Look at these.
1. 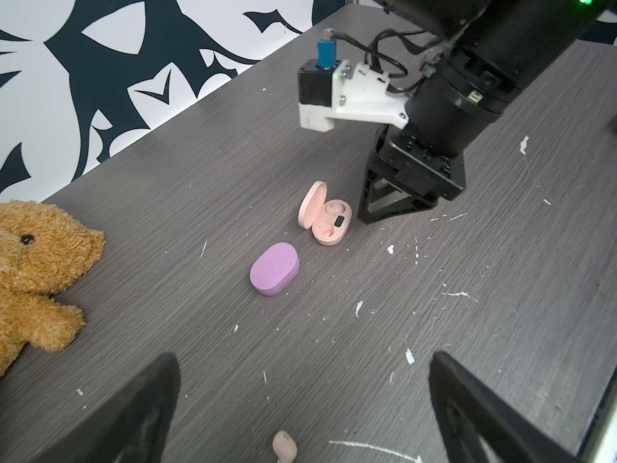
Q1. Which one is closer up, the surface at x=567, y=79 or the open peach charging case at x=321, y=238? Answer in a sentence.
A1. In this photo, of the surface at x=567, y=79 and the open peach charging case at x=321, y=238, the one closer to the camera is the open peach charging case at x=321, y=238.

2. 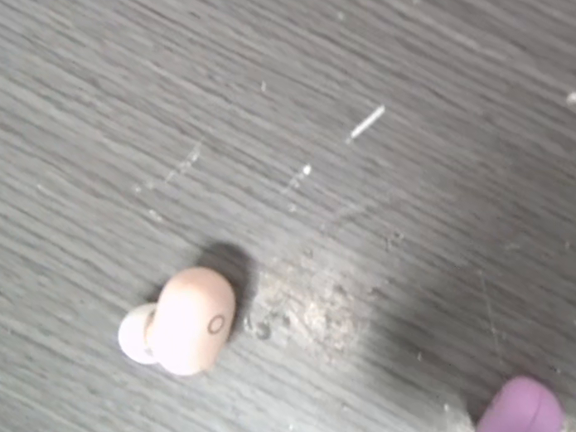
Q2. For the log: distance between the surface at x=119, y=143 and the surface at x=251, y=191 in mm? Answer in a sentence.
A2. The surface at x=251, y=191 lies at a distance from the surface at x=119, y=143 of about 32 millimetres.

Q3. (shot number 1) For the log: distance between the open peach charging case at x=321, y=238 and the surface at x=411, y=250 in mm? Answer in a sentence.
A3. distance from the open peach charging case at x=321, y=238 to the surface at x=411, y=250 is roughly 103 millimetres

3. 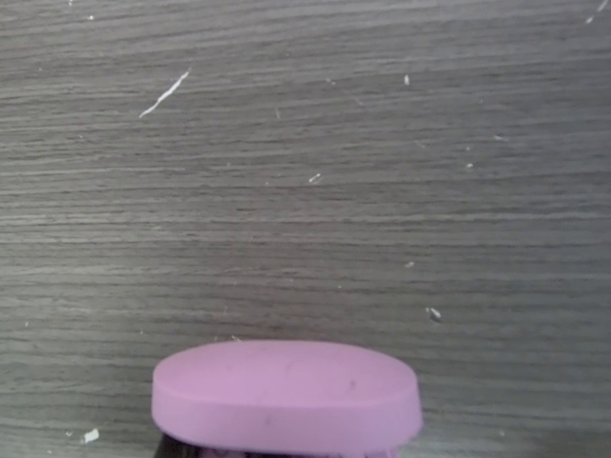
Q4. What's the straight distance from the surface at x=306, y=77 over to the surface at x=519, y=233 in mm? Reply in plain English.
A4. Straight-line distance, the surface at x=306, y=77 to the surface at x=519, y=233: 81 millimetres.

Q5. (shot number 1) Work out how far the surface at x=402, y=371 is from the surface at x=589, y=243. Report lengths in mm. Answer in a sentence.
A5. As the crow flies, the surface at x=402, y=371 to the surface at x=589, y=243 is 232 millimetres.

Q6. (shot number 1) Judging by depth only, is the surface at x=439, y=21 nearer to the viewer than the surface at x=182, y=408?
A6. Yes

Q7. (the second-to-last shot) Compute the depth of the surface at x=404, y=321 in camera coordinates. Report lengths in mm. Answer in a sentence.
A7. From the lens, the surface at x=404, y=321 is about 122 millimetres away.

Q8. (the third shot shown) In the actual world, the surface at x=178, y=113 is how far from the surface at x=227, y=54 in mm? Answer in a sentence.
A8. Between the surface at x=178, y=113 and the surface at x=227, y=54, the distance is 27 millimetres.

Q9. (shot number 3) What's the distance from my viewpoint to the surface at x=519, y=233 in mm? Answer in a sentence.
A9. The surface at x=519, y=233 has a depth from the camera of 126 millimetres.

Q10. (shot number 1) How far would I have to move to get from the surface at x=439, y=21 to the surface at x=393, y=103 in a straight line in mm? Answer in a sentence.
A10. The distance of the surface at x=439, y=21 from the surface at x=393, y=103 is about 63 millimetres.

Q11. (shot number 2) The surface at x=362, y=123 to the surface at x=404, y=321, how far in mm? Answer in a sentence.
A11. Between the surface at x=362, y=123 and the surface at x=404, y=321, the distance is 42 millimetres.

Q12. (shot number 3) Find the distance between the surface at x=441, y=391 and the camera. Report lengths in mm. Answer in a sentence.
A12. From where the picture was taken, the surface at x=441, y=391 is about 122 millimetres away.

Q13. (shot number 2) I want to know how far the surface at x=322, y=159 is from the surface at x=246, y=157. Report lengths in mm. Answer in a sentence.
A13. The direct distance between the surface at x=322, y=159 and the surface at x=246, y=157 works out to 17 millimetres.

